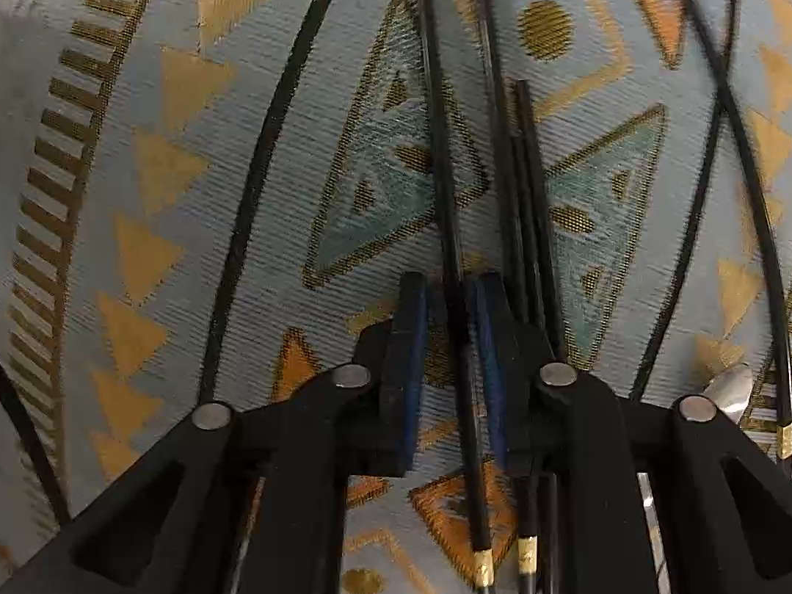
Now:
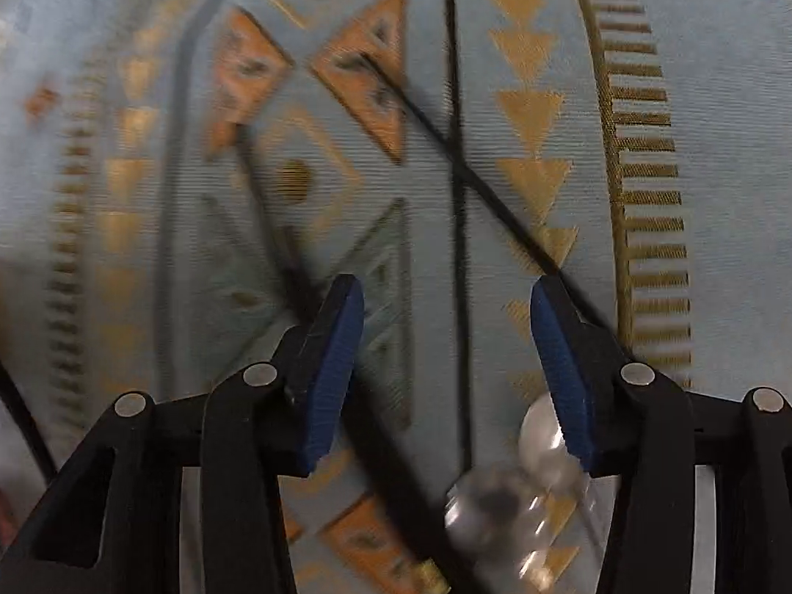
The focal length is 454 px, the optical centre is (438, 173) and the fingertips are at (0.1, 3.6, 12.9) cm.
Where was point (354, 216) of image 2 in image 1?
[607, 102]
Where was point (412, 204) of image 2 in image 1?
[671, 117]
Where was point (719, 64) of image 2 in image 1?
out of view
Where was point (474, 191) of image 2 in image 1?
[730, 130]
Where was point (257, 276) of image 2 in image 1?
[449, 132]
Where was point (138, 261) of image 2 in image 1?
[237, 53]
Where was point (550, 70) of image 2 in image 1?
out of view
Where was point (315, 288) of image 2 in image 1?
[541, 175]
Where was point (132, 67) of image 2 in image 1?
out of view
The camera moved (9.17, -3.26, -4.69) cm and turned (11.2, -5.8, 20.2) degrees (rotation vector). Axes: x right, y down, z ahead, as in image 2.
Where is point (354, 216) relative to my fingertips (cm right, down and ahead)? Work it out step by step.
Match in image 1: (607, 102)
Lens distortion: small
With the camera's turn undone = (607, 102) rotated by (-11.2, 5.8, -20.2) degrees = (635, 126)
Disparity in x = 635 - 354 = 281 px
Pixels from centre = 635 - 438 = 197 px
Depth = (focal length · move right - pixels from centre · move ahead) / disparity = (454 · 9.17 - 197 · (-4.69)) / 281 = (4163.18 - (-923.93)) / 281 = 5087.11 / 281 = 18.1 cm
Right of the camera = (x - centre x) · depth / focal length = (354 - 438) · 18.1 / 454 = -3.3 cm
Down from the camera = (y - centre y) · depth / focal length = (216 - 173) · 18.1 / 454 = 1.7 cm
Offset = (right, down, depth) - fingertips = (-3.3, 1.7, 18.1) - (0.1, 3.6, 12.9) = (-3.4, -1.9, 5.2) cm
Between the fingers? no
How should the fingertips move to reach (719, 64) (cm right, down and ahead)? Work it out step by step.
Match in image 1: out of view, so can't triangulate
Depth ≈ 17.8 cm
Right of the camera ≈ 13.2 cm
Down from the camera ≈ -5.1 cm
Offset = (right, down, depth) - fingertips = (13.2, -5.1, 17.8) - (0.1, 3.6, 12.9) = (13.1, -8.7, 4.9) cm
Between the fingers? no
